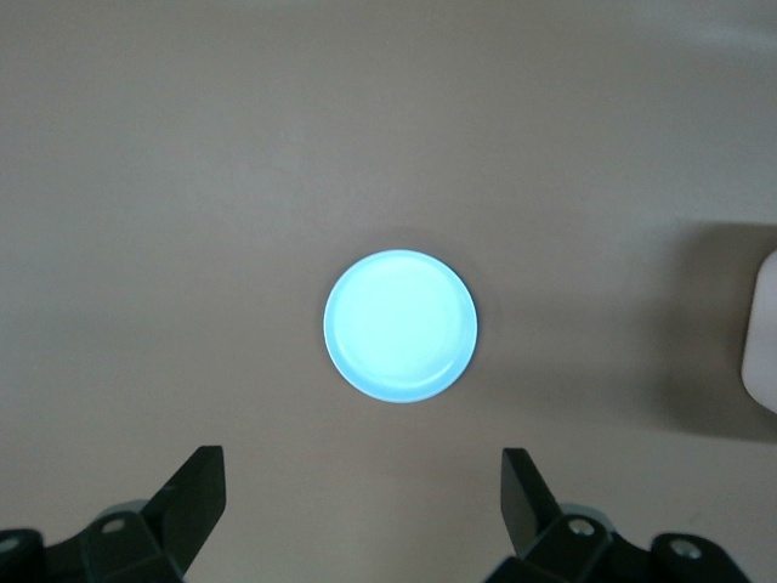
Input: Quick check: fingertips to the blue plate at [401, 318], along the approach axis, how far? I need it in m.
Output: About 0.419 m.
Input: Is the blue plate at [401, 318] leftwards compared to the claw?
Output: no
